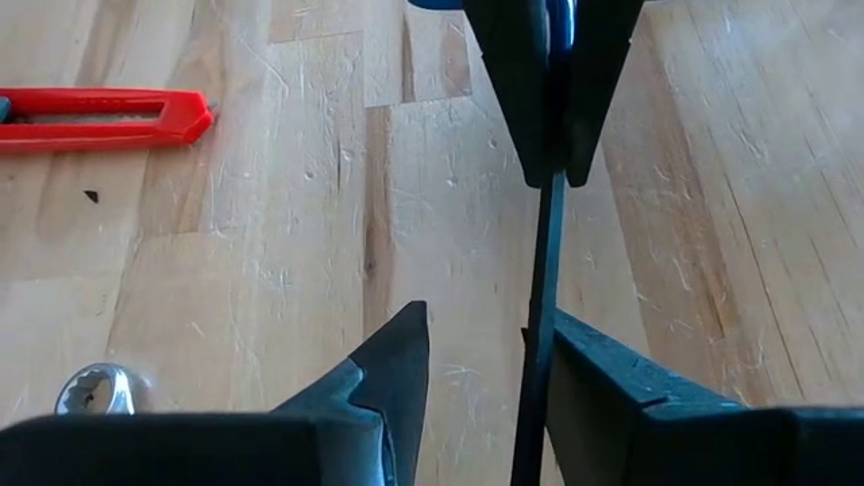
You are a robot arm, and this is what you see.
Please give the horizontal and the vertical move that line up the jaws with the red-handled cutter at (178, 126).
=> 113 mm to the left, then 39 mm up
How far must you still advance to be level with the red-handled cutter?
=> 80 mm
